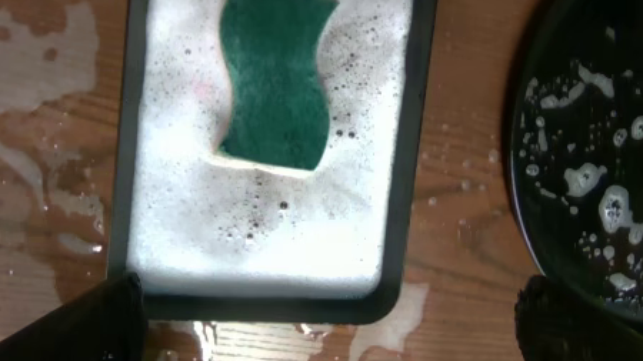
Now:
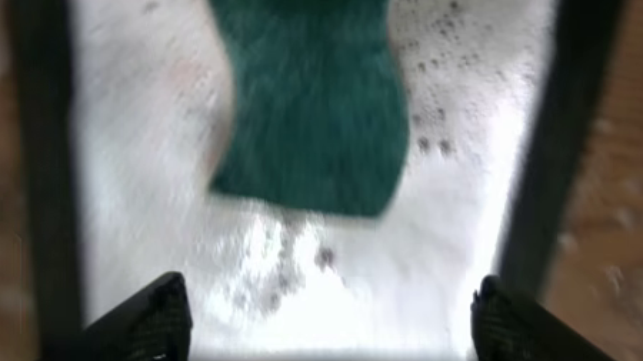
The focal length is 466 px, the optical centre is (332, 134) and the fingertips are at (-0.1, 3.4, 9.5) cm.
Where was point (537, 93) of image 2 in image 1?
[400, 103]
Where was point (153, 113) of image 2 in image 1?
[183, 112]
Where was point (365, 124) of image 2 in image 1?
[305, 113]
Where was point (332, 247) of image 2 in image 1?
[286, 200]
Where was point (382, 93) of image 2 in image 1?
[314, 97]
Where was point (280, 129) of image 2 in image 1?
[258, 115]
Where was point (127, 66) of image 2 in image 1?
[170, 85]
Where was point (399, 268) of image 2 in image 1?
[328, 215]
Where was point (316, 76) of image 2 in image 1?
[279, 86]
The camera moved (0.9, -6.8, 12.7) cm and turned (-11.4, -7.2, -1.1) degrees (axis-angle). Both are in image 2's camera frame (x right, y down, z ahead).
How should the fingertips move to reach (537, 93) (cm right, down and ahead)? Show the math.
Same point in image 1: (400, 103)
Lens distortion: small
Without the rotation = (400, 103) rotated by (11.4, 7.2, 1.1) degrees = (466, 7)
Shift in y = 7 - 93 = -86 px
Pixels from centre = 7 - 134 = -127 px
Depth = (focal length * move down - pixels from centre * move ahead) / shift = (466 * (-6.8) - (-127) * 12.7) / (-86) = (-3168.8 - (-1612.9)) / (-86) = -1555.9 / (-86) = 18.1 cm
Right of the camera = (x - centre x) * depth / focal length = (537 - 332) * 18.1 / 466 = 8.0 cm
Down from the camera = (y - centre y) * depth / focal length = (93 - 134) * 18.1 / 466 = -1.6 cm
From the fingertips = (right, down, depth) - fingertips = (8.0, -1.6, 18.1) - (-0.1, 3.4, 9.5) = (8.1, -5.0, 8.6) cm
Between the fingers? no
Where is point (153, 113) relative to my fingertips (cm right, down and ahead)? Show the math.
Same point in image 1: (183, 112)
Lens distortion: small
Without the rotation = (183, 112) rotated by (11.4, 7.2, 1.1) degrees = (243, 17)
Shift in y = 17 - 113 = -96 px
Pixels from centre = 17 - 134 = -117 px
Depth = (focal length * move down - pixels from centre * move ahead) / shift = (466 * (-6.8) - (-117) * 12.7) / (-96) = (-3168.8 - (-1485.9)) / (-96) = -1682.9 / (-96) = 17.5 cm
Right of the camera = (x - centre x) * depth / focal length = (153 - 332) * 17.5 / 466 = -6.7 cm
Down from the camera = (y - centre y) * depth / focal length = (113 - 134) * 17.5 / 466 = -0.8 cm
From the fingertips = (right, down, depth) - fingertips = (-6.7, -0.8, 17.5) - (-0.1, 3.4, 9.5) = (-6.6, -4.2, 8.0) cm
Between the fingers? no
